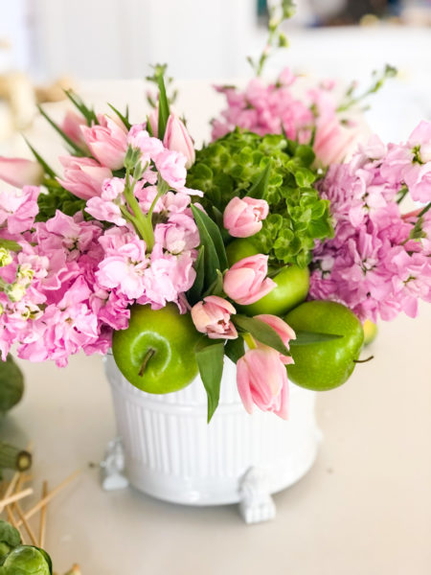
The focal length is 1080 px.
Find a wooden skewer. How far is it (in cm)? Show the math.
Location: (43, 516)
Opposite edges: (41, 547), (45, 481)
Span in pixels = sqrt((45 - 41)^2 + (547 - 481)^2) = 66 px
Physical span ≈ 5.9 cm
Distance from the camera = focal length * physical span / span in pixels = 1080 * 5.9 / 66 = 96.5 cm
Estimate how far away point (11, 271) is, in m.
0.788
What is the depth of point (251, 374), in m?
0.813
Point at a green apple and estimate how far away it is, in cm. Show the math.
Location: (325, 353)
Opposite edges: (319, 390), (330, 302)
Span in pixels = sqrt((330 - 319)^2 + (390 - 302)^2) = 89 px
Physical span ≈ 7.1 cm
Distance from the camera = focal length * physical span / span in pixels = 1080 * 7.1 / 89 = 86.2 cm
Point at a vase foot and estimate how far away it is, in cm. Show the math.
Location: (256, 497)
Opposite edges: (251, 467), (259, 522)
Span in pixels = sqrt((259 - 251)^2 + (522 - 467)^2) = 56 px
Physical span ≈ 5.0 cm
Distance from the camera = focal length * physical span / span in pixels = 1080 * 5.0 / 56 = 96.4 cm
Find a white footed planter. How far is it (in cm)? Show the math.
Location: (213, 447)
Opposite edges: (119, 429), (312, 460)
Span in pixels = sqrt((312 - 119)^2 + (460 - 429)^2) = 195 px
Physical span ≈ 17.4 cm
Distance from the camera = focal length * physical span / span in pixels = 1080 * 17.4 / 195 = 96.4 cm
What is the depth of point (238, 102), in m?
1.060
